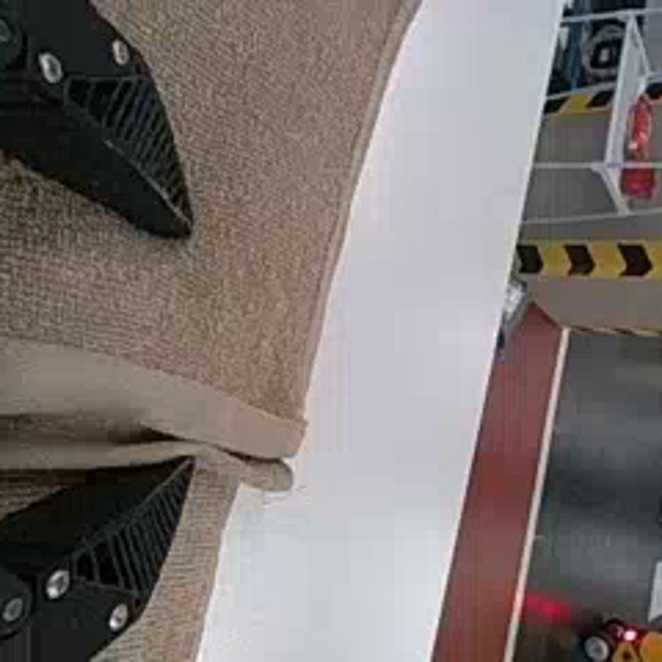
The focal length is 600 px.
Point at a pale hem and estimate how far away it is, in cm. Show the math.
Pixel: (84, 379)
Opposite edges: (102, 425), (113, 357)
Apparent span = √((113 - 102)² + (425 - 357)²) = 69 px
True span ≈ 1.9 cm
Distance = focal length · true span / apparent span = 600 · 1.9 / 69 = 16.5 cm
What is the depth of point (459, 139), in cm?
34.2
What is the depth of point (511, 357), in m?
2.54
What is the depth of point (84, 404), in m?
0.15
